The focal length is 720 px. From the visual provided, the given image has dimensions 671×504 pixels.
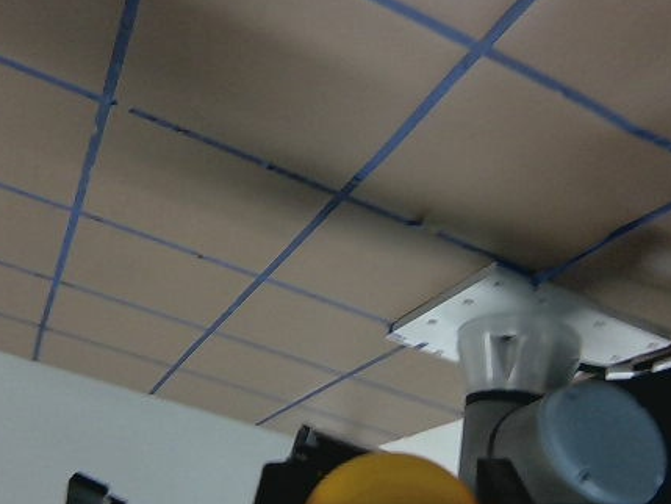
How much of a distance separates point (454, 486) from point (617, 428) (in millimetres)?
558

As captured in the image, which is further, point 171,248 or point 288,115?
point 171,248

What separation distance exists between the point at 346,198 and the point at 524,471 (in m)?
0.315

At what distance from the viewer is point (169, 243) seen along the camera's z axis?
886mm

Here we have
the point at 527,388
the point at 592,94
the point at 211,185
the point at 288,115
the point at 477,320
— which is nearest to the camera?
the point at 592,94

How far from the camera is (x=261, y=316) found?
1.047 m

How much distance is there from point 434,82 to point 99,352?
3.218 ft

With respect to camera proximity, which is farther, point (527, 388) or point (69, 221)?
point (69, 221)

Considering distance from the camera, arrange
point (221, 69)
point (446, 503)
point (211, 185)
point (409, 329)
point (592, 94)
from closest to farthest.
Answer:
point (446, 503)
point (592, 94)
point (221, 69)
point (211, 185)
point (409, 329)

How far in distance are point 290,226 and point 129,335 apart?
543 millimetres

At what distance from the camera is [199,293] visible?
1008 millimetres

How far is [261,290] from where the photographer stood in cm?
96.2

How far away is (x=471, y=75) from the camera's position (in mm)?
546

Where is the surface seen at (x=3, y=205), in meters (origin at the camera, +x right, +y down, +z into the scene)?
(-0.397, -0.055, 0.866)

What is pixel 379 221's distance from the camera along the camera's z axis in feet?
2.482

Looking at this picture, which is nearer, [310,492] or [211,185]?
[310,492]

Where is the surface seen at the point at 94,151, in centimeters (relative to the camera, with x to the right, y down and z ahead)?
(-24.2, -10.2, 72.6)

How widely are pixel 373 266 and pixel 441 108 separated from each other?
300mm

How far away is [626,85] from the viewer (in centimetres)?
52.9

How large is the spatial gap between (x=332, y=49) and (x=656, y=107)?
249 mm

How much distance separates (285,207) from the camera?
76.1cm

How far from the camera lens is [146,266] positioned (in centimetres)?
96.0

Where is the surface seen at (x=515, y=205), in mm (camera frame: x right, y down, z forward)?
(172, -44, 689)
